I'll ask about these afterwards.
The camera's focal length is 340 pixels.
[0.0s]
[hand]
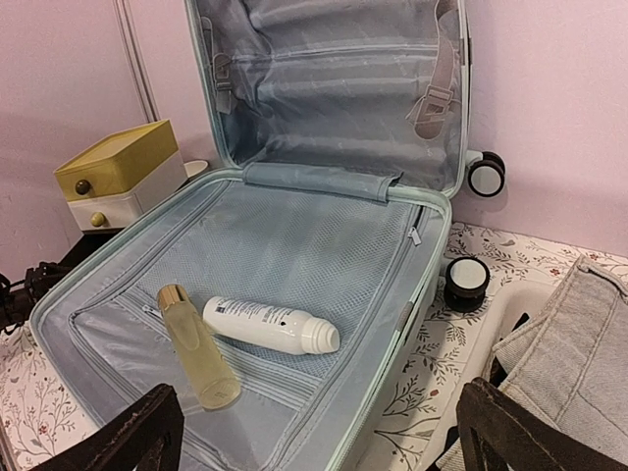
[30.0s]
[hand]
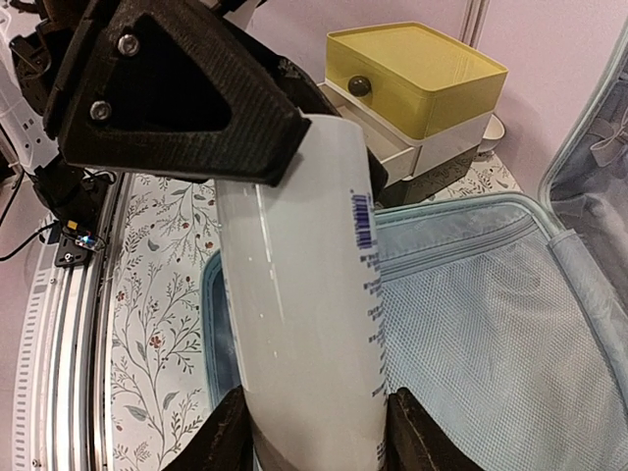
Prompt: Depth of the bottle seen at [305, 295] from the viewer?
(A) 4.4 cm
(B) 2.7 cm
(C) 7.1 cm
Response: C

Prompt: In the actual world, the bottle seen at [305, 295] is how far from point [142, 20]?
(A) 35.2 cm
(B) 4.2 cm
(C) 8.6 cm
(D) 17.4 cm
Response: C

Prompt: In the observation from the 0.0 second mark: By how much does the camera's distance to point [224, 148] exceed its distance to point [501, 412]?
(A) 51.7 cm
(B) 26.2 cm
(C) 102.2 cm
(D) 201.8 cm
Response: A

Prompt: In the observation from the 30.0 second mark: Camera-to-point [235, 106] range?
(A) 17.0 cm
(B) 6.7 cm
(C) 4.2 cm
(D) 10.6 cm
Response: B

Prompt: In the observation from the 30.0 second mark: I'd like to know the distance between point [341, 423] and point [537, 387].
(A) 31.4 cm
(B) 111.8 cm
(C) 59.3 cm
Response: A

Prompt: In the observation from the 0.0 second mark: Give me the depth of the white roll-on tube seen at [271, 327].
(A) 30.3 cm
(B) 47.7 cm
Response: A

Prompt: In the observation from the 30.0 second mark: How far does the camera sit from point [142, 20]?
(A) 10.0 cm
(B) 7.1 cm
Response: B

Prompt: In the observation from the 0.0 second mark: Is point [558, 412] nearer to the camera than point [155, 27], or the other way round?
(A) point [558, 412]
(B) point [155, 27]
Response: A

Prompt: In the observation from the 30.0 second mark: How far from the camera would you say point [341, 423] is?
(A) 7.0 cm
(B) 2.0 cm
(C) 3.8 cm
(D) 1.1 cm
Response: A

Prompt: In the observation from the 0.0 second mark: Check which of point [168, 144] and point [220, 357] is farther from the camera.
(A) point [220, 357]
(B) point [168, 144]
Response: B

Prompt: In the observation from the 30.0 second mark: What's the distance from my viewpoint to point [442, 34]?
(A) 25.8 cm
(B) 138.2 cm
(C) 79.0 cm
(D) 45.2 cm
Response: D

